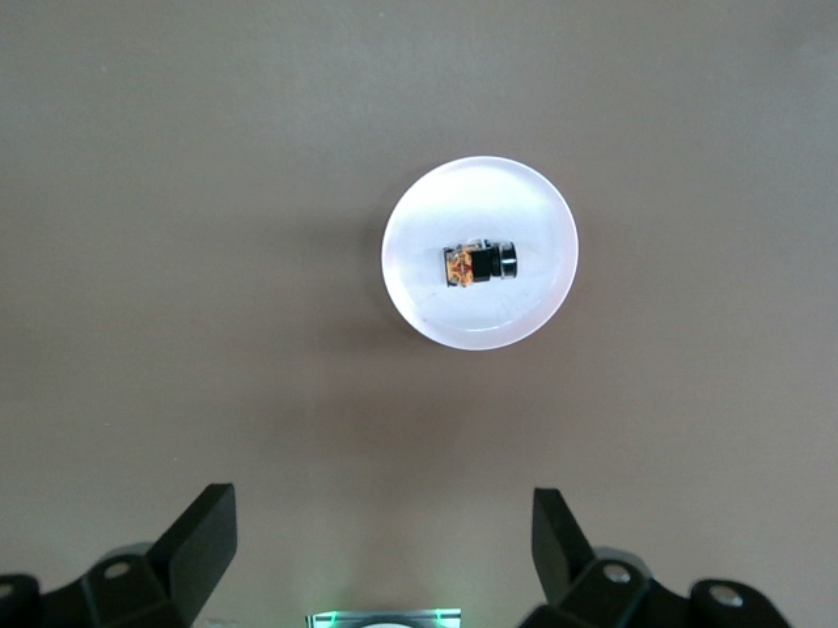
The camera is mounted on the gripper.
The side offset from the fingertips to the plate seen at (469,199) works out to 5.8cm right.
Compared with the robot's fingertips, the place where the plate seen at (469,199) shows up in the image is higher.
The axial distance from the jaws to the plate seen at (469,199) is 32.8cm.
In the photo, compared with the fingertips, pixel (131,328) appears higher.
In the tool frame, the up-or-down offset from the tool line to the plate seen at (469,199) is 13.2cm up.
